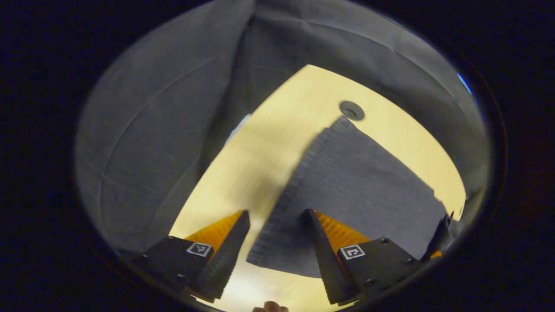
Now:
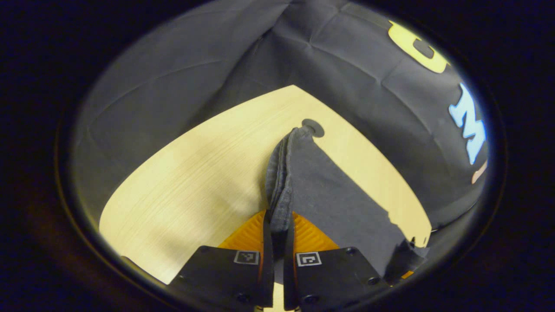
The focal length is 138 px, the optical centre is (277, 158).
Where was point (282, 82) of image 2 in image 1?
[293, 64]
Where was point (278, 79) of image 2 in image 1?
[287, 61]
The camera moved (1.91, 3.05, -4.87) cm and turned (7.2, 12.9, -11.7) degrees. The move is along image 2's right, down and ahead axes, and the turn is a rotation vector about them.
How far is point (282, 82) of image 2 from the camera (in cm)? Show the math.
In image 1: (293, 64)
Lens distortion: too large to triangulate
Estimated depth ≈ 67.1 cm
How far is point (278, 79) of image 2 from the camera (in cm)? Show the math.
In image 1: (287, 61)
Lens distortion: too large to triangulate
Estimated depth ≈ 66.8 cm
